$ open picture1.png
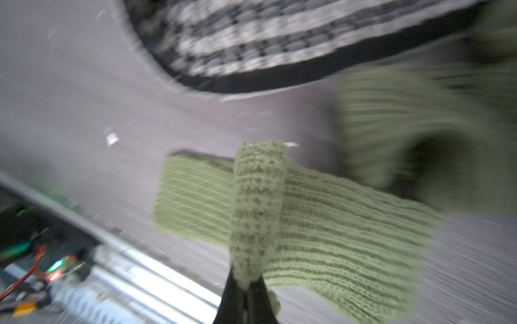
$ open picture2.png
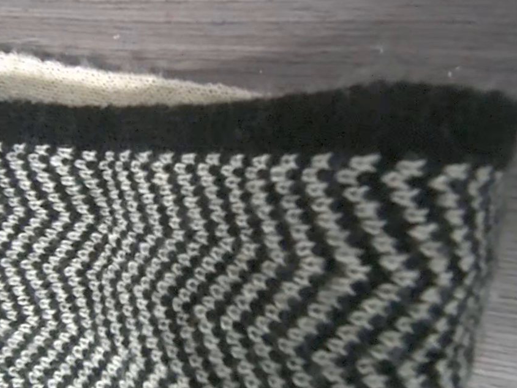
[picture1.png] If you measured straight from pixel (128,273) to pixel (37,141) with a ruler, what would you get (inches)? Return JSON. {"result_in": 7.9}
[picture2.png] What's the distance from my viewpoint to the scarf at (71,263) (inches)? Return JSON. {"result_in": 5.5}
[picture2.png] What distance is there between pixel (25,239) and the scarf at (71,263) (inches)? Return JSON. {"result_in": 0.8}
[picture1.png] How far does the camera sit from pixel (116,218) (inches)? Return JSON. {"result_in": 9.0}
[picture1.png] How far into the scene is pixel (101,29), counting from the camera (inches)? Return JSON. {"result_in": 7.9}
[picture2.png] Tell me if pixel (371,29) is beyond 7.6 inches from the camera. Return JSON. {"result": false}
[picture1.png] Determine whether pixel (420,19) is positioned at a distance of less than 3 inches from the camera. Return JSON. {"result": false}
